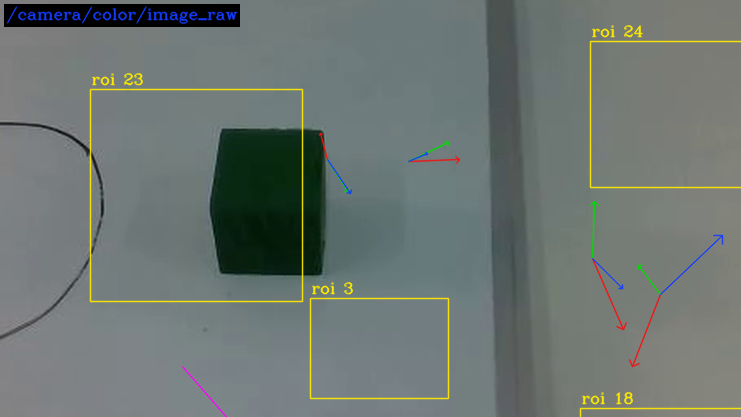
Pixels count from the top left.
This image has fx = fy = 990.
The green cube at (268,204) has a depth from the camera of 43.4 centimetres.
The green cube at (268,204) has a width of 5.0 centimetres.
